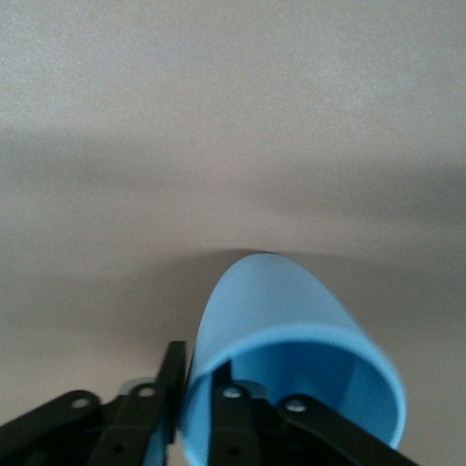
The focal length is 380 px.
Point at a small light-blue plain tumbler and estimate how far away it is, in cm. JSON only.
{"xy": [319, 366], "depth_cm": 19.8}
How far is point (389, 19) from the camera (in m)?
0.18
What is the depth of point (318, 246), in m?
0.22
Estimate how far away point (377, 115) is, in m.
0.20
